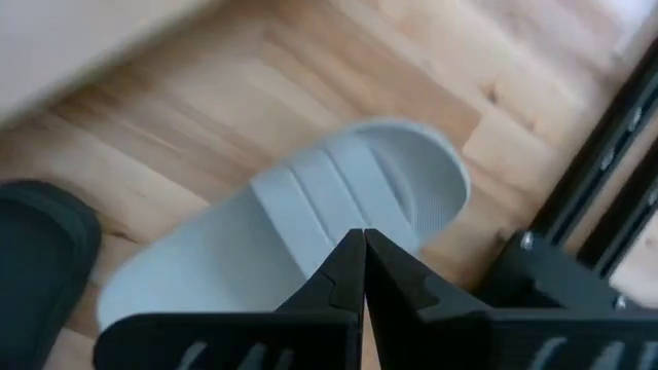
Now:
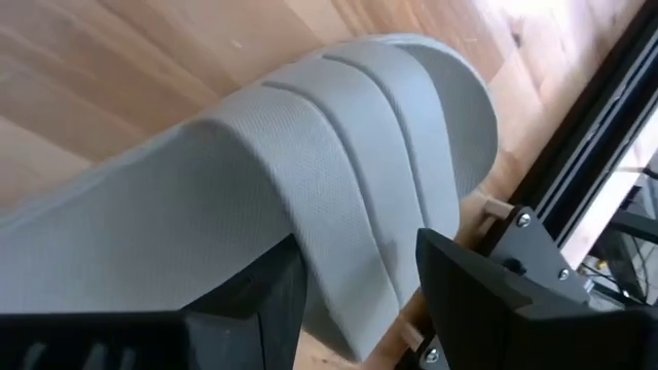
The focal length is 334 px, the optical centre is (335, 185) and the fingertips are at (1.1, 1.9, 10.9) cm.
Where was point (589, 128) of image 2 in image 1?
[599, 156]
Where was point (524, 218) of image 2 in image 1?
[525, 241]
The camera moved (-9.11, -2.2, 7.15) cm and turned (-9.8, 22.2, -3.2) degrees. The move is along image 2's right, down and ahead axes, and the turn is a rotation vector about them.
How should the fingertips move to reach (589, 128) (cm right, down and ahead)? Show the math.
Match in image 1: (599, 156)
Lens distortion: small
Corrected for the turn = (599, 156) rotated by (9.8, -22.2, 3.2) degrees = (437, 117)
Shift in x = 437 − 589 = -152 px
Pixels from centre = 437 − 335 = 102 px
Depth = (focal length × move right − pixels from centre × move ahead) / shift = (334 × (-9.11) − 102 × 7.15) / (-152) = (-3042.74 − 729.3) / (-152) = -3772.04 / (-152) = 24.8 cm
Right of the camera ≈ 19.1 cm
Down from the camera ≈ -4.3 cm
From the fingertips = (right, down, depth) − fingertips = (19.1, -4.3, 24.8) − (1.1, 1.9, 10.9) = (18.0, -6.2, 13.9) cm
Between the fingers? no
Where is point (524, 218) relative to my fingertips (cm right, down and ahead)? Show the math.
Match in image 1: (525, 241)
Lens distortion: small
Corrected for the turn = (525, 241) rotated by (9.8, -22.2, 3.2) degrees = (376, 185)
Shift in x = 376 − 524 = -148 px
Pixels from centre = 376 − 335 = 41 px
Depth = (focal length × move right − pixels from centre × move ahead) / shift = (334 × (-9.11) − 41 × 7.15) / (-148) = (-3042.74 − 293.15) / (-148) = -3335.89 / (-148) = 22.5 cm
Right of the camera ≈ 12.9 cm
Down from the camera ≈ 2.2 cm
From the fingertips = (right, down, depth) − fingertips = (12.9, 2.2, 22.5) − (1.1, 1.9, 10.9) = (11.8, 0.3, 11.6) cm
Between the fingers? no
